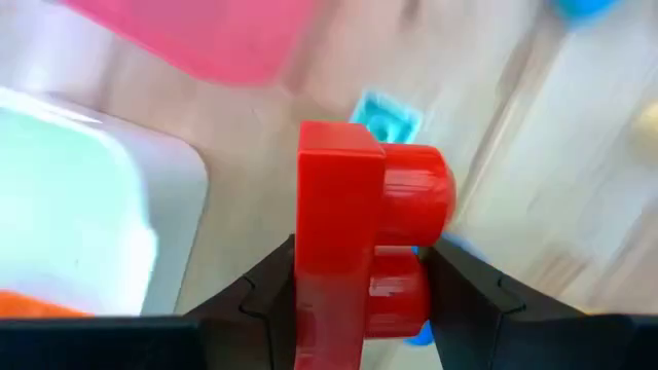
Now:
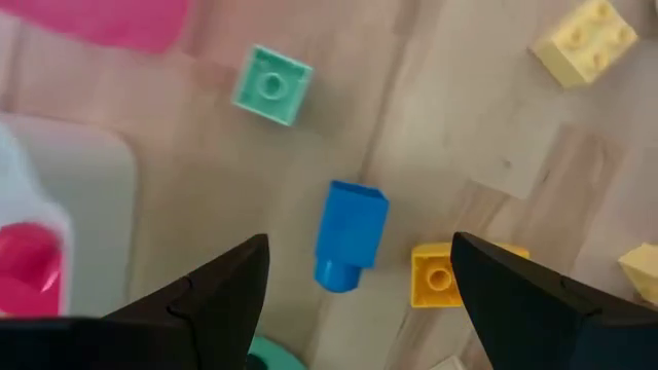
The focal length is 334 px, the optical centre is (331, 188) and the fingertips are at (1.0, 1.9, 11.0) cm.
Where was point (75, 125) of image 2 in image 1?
[163, 136]
